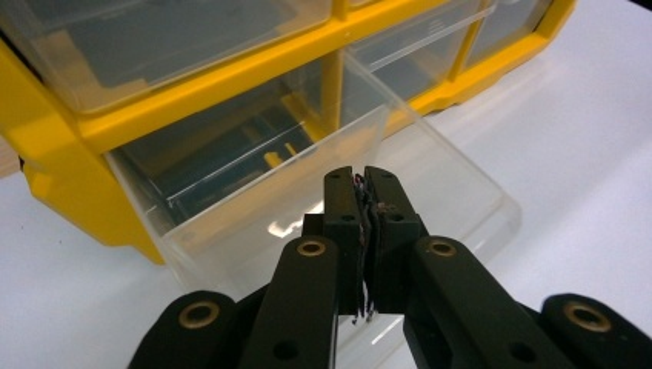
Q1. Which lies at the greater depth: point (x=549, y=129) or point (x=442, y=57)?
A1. Point (x=549, y=129)

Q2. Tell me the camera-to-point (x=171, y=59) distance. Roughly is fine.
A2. 12 centimetres

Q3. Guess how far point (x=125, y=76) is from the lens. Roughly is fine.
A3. 12 centimetres

